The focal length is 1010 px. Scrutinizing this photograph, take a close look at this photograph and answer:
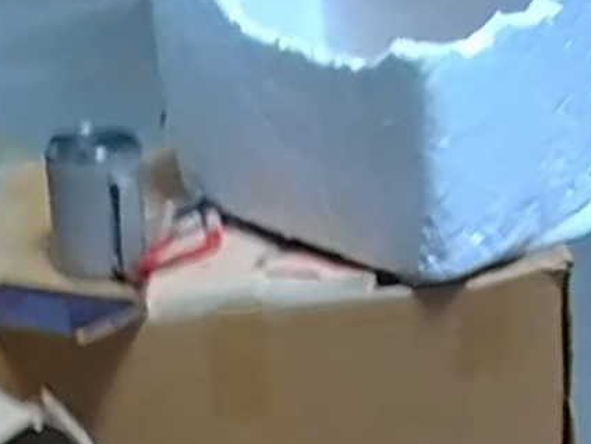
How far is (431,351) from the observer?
0.805 m

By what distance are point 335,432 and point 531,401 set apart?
171mm

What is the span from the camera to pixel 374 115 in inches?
29.22

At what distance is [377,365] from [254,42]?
0.918 feet

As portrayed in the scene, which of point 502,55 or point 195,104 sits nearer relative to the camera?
point 502,55

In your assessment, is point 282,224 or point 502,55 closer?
point 502,55

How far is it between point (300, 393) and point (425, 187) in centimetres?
20.9

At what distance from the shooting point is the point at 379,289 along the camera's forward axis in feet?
2.619

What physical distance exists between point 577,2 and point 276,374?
15.32 inches

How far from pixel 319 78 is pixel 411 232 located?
0.137 m

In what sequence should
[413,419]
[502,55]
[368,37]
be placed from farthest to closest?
[368,37], [413,419], [502,55]

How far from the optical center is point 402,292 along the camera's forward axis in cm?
78.4

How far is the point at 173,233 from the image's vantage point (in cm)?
90.5

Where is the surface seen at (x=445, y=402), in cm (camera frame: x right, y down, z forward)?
(12.3, 14.8, 83.2)

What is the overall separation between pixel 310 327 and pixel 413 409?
117 millimetres

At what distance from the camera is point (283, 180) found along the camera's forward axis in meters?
0.848

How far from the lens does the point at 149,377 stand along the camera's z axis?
2.709 ft

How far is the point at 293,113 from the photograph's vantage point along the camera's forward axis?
0.802 metres

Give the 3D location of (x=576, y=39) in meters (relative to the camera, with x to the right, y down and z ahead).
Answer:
(0.234, -0.152, 0.840)

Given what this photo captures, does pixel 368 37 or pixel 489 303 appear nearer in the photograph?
pixel 489 303

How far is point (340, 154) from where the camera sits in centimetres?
78.0

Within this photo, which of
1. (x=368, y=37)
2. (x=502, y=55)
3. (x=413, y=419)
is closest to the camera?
(x=502, y=55)

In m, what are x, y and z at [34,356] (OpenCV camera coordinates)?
(-0.203, 0.104, 0.787)
